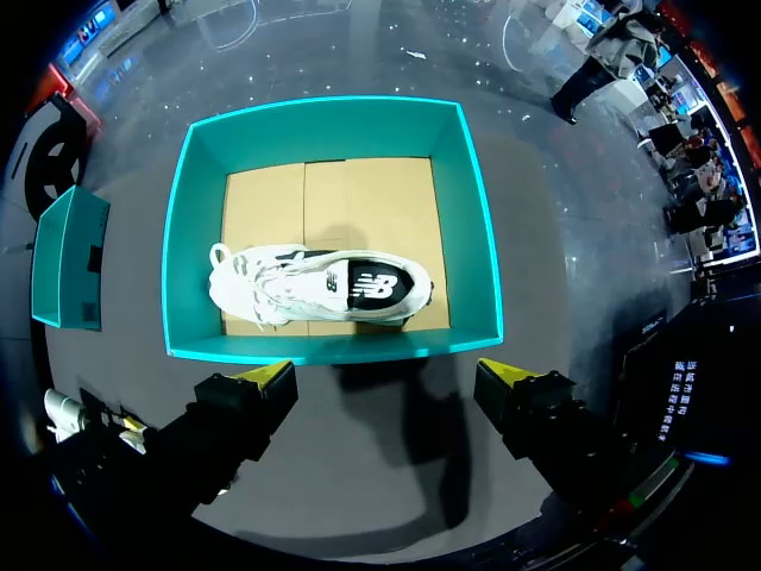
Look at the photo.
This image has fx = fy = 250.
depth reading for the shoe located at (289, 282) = 10.2 inches
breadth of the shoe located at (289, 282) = 2.9 inches
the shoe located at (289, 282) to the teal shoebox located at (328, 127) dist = 8.4 inches
